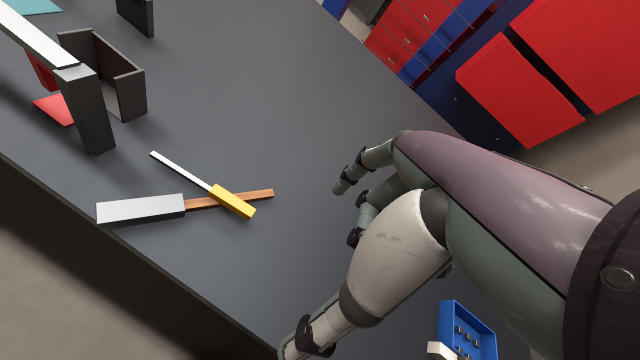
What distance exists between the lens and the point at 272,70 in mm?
1081

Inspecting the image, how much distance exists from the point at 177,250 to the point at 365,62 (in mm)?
1659

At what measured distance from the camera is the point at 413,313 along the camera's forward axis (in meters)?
0.811

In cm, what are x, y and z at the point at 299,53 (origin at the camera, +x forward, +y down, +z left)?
(127.6, -70.0, 11.3)

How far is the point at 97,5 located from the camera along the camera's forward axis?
0.775 metres

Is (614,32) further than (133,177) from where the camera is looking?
Yes

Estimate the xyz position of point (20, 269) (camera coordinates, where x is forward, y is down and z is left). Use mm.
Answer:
(969, 376, 1258)

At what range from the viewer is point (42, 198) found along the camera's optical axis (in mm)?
1107

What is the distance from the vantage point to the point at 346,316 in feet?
0.329

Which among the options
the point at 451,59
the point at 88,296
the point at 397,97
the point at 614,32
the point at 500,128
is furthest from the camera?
the point at 500,128

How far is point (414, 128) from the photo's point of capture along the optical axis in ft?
5.079

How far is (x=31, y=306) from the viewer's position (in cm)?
93.7

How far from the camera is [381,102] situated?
58.64 inches

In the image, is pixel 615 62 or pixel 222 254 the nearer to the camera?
pixel 222 254

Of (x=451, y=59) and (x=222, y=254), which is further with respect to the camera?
(x=451, y=59)

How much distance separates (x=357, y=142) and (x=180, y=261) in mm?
874

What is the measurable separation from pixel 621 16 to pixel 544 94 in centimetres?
76.6

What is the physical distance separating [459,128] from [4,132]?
4.358 metres

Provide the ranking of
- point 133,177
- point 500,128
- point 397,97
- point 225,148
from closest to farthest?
point 133,177 < point 225,148 < point 397,97 < point 500,128

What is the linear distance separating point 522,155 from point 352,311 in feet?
16.254

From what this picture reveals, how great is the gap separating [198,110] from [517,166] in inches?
34.49

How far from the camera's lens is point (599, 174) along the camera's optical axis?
2.623 meters

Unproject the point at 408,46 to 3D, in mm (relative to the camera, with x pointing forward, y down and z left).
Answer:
(3479, -2014, -1335)
